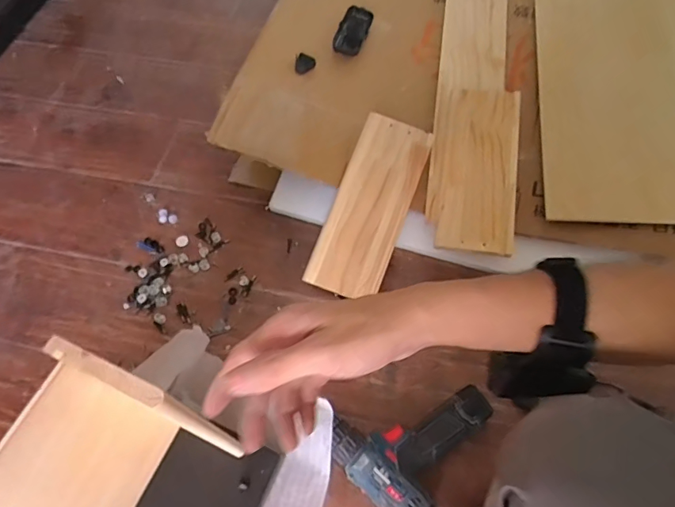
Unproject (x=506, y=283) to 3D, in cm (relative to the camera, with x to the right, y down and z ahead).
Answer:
(11.1, 2.0, 31.6)

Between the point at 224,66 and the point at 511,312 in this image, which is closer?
the point at 511,312

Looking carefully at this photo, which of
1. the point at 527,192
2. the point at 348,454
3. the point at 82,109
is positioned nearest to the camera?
the point at 348,454

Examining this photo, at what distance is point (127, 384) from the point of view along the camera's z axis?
0.37 m

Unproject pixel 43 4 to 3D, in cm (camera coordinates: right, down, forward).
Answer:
(-67.9, -57.5, 110.8)

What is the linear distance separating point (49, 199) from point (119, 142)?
0.539 ft

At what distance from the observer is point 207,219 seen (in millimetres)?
827

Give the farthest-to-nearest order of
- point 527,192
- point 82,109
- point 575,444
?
1. point 82,109
2. point 527,192
3. point 575,444

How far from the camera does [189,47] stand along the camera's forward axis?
40.35 inches

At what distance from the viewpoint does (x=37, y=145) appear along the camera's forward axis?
92.3cm

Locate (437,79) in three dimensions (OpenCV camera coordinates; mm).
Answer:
(173, -301, 831)

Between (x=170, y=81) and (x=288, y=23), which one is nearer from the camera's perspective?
(x=288, y=23)

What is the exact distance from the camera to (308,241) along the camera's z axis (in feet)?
2.60

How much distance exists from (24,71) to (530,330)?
1134 millimetres

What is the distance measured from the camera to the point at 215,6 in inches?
42.39

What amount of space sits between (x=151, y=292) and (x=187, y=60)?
0.53m

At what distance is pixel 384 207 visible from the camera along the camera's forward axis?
29.40 inches

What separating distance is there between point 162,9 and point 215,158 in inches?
18.14

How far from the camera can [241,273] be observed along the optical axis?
2.544 ft

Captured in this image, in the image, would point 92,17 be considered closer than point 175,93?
No

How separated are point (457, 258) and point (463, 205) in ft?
0.27

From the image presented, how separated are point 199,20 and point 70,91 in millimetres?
312

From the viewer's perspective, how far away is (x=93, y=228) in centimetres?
82.7
